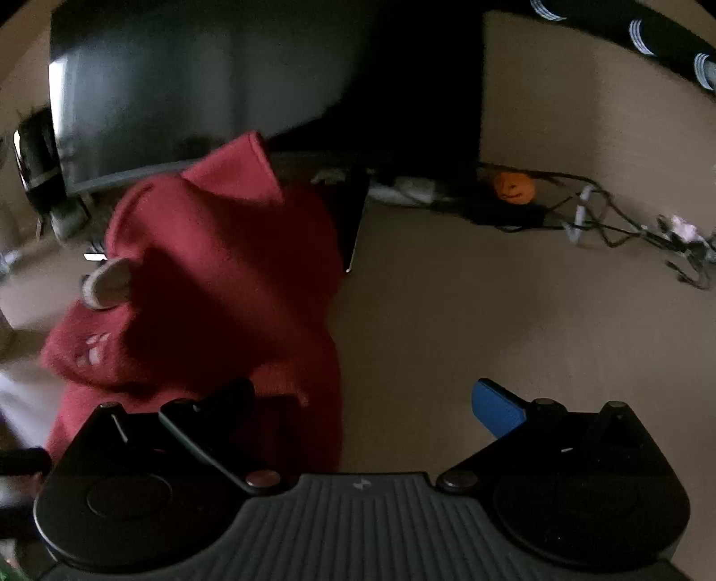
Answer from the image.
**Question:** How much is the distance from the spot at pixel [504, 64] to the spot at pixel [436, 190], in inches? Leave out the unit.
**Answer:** 8.4

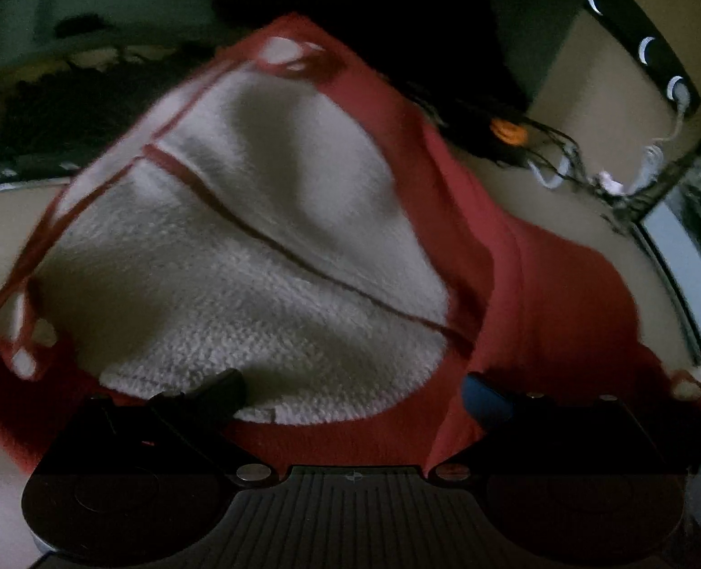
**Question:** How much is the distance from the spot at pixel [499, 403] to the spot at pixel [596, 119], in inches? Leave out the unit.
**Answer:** 24.2

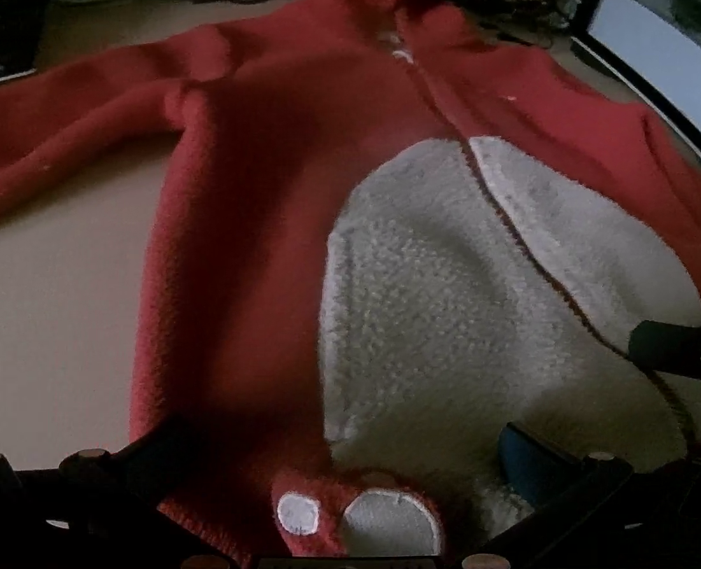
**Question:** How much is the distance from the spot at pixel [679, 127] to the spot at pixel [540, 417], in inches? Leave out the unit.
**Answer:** 18.3

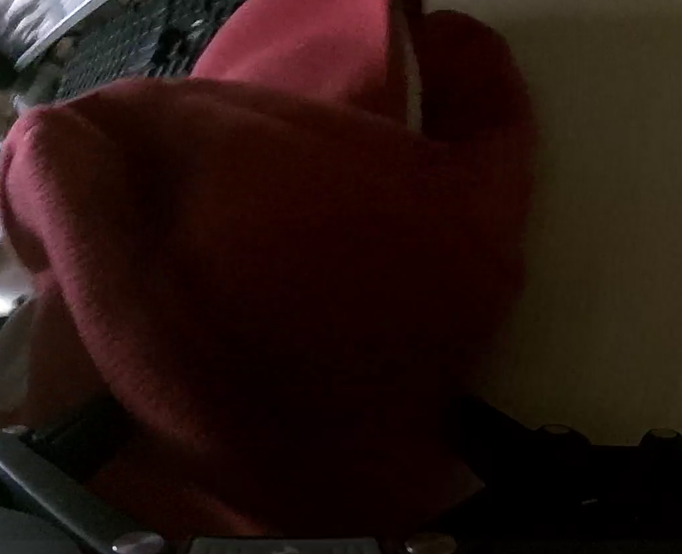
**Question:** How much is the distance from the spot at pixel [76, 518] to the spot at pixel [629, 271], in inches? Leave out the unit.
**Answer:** 7.4

